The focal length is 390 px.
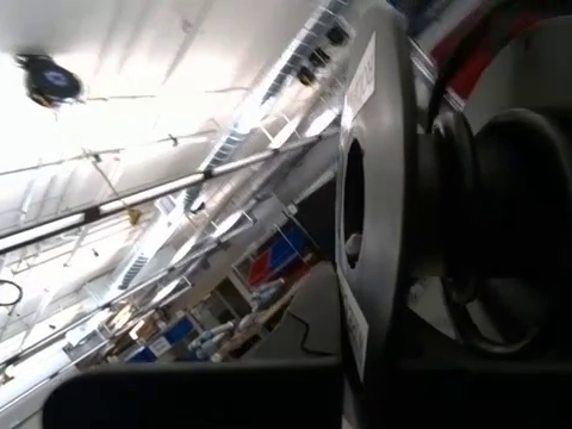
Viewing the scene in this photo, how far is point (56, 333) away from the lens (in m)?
4.860

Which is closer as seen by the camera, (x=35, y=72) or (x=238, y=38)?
(x=35, y=72)

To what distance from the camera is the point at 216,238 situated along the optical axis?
5393mm

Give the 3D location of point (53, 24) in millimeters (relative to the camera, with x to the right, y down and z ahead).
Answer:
(-1419, -1163, 2447)

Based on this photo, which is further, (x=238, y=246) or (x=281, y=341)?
(x=238, y=246)

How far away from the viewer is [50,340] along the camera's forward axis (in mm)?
4818

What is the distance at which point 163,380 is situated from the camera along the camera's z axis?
0.115 feet

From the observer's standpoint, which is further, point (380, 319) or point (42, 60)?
point (42, 60)

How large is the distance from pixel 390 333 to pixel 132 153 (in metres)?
4.235

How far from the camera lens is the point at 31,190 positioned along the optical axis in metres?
3.508

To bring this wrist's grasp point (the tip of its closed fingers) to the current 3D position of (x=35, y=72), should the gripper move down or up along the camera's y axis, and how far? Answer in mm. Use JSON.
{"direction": "up", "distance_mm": 896}

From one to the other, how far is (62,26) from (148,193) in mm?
1327

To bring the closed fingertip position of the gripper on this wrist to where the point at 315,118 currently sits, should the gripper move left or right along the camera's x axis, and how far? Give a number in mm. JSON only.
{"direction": "right", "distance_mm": 377}

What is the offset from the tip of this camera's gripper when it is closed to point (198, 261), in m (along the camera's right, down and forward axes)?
(-1.208, 0.629, 5.277)

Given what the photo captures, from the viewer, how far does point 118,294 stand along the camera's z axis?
17.091 feet

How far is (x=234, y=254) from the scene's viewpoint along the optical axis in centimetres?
531.1

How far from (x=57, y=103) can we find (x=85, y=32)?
0.514m

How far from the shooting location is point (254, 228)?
538.8 centimetres

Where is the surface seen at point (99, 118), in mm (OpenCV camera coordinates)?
(-1574, -813, 3372)

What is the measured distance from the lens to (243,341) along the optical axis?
3562 mm

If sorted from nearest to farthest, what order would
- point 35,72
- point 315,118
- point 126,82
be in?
point 35,72, point 126,82, point 315,118

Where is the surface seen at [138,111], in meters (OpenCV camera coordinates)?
(-1.345, -0.948, 3.641)

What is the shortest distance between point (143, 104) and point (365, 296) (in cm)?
391.6

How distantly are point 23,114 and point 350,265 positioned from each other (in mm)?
3388

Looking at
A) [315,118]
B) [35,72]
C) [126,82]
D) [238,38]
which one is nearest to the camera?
[35,72]

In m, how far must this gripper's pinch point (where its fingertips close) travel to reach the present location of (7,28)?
2.901

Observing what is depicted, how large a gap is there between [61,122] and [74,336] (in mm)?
3063
